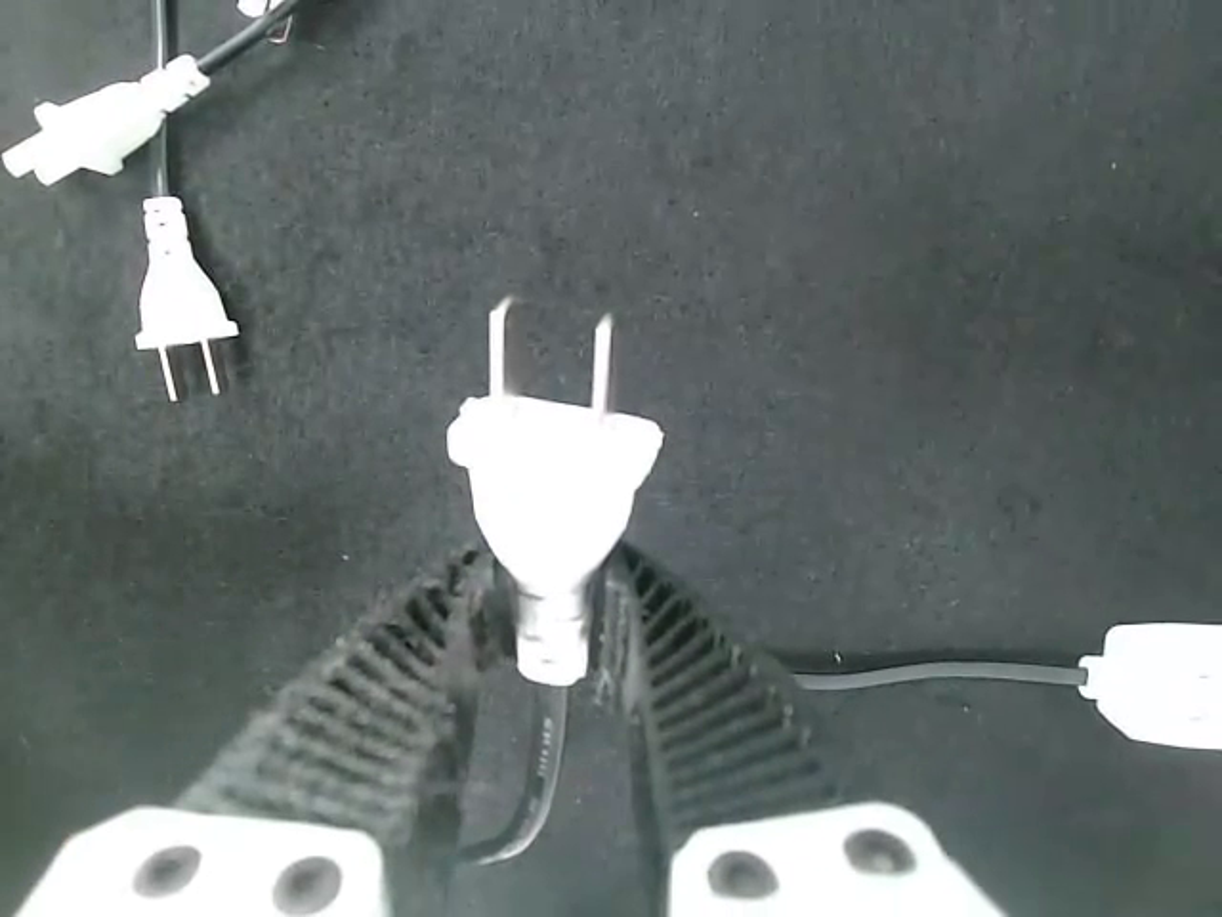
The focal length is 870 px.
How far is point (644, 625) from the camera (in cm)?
10.6
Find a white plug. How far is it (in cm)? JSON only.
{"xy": [90, 132], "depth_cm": 21.2}
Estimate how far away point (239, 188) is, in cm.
22.9
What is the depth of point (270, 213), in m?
0.229
